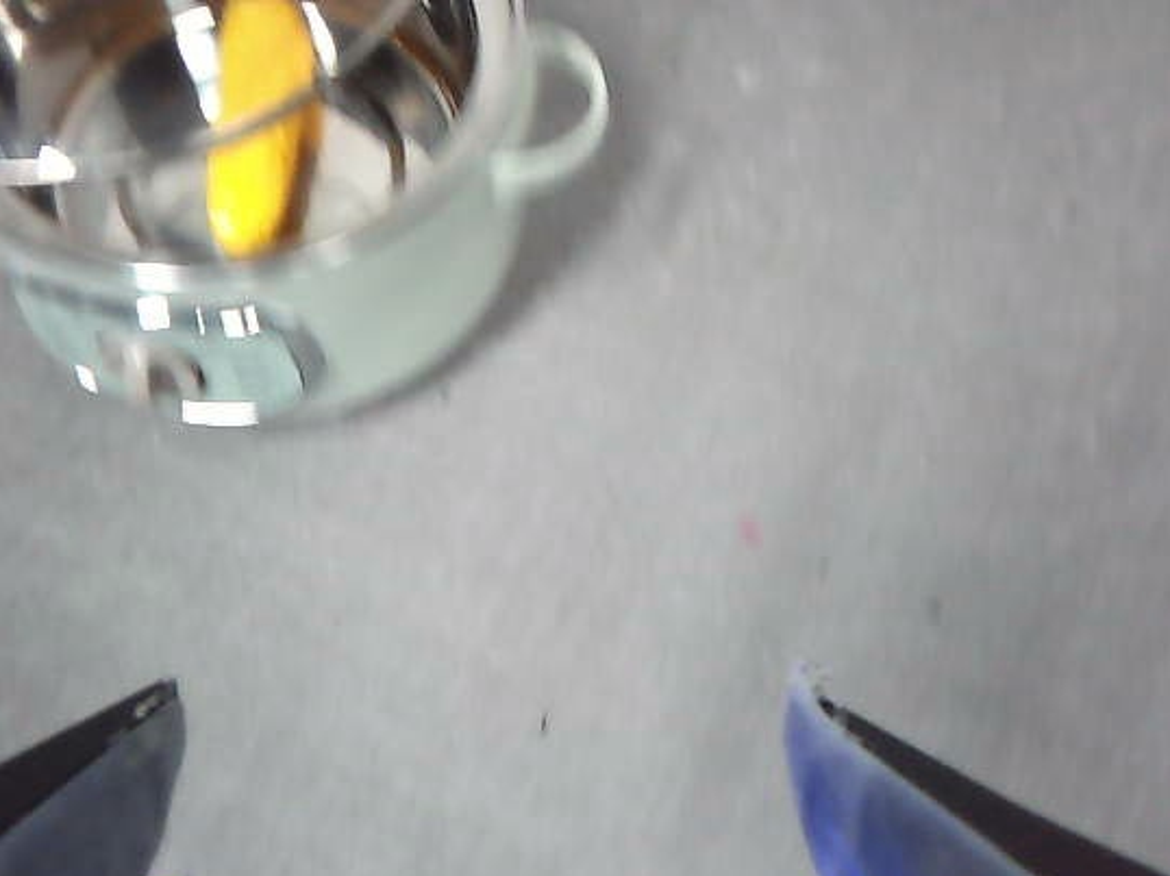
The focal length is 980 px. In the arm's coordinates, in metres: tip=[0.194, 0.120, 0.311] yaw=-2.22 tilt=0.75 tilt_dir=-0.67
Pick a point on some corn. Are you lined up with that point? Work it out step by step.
Corn: pixel (253, 192)
Spot straight below the gripper: (475, 844)
Gap right in the image ≈ -0.104 m
Gap up in the image ≈ 0.265 m
Image right, in the arm's axes = (cos(yaw), sin(yaw)) = (cos(-2.22), sin(-2.22)) = (-0.605, -0.797)
Image up, in the arm's axes = (-sin(yaw), cos(yaw)) = (0.797, -0.605)
Move = gap right × image right + gap up × image up = -0.104 × (-0.605, -0.797) + 0.265 × (0.797, -0.605) = (0.274, -0.077) m
New position = tip + move = (0.194, 0.120) + (0.274, -0.077) = (0.468, 0.043) m
Distance to move = √(0.274² + (-0.077)²) = 0.285 m
Lined up (within 0.02 m)? 0.285 ≥ 0.02, so no
